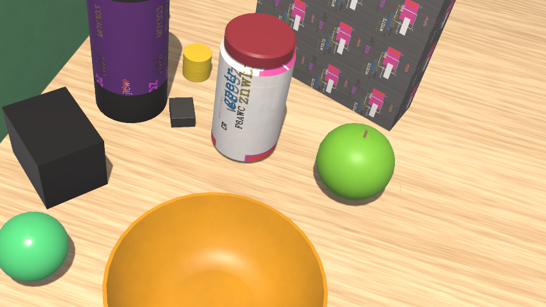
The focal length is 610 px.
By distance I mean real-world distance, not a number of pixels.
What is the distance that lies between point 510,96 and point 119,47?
483 millimetres

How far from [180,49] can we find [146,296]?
334 millimetres

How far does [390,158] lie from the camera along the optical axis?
57.9 centimetres

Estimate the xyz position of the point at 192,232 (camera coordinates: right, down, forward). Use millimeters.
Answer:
(-70, 69, 535)

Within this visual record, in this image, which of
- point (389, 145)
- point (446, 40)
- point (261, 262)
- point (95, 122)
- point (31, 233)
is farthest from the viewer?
point (446, 40)

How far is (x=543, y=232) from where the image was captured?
623 millimetres

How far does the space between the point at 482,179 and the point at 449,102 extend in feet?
0.40

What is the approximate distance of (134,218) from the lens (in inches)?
22.10

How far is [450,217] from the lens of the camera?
2.028 feet

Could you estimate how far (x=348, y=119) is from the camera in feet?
2.27

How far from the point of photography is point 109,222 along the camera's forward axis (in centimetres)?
55.5

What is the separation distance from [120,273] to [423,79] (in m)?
0.46

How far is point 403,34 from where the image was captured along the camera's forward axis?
0.60m

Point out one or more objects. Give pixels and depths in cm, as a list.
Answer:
- jar (252, 85): 54.3 cm
- cylinder (197, 63): 67.4 cm
- block (181, 112): 64.1 cm
- ball (33, 247): 46.9 cm

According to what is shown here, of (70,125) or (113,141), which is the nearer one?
(70,125)

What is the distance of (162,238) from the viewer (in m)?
0.52

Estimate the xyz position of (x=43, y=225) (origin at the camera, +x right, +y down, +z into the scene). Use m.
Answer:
(-0.181, 0.056, 0.481)

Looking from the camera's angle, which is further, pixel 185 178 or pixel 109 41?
pixel 185 178
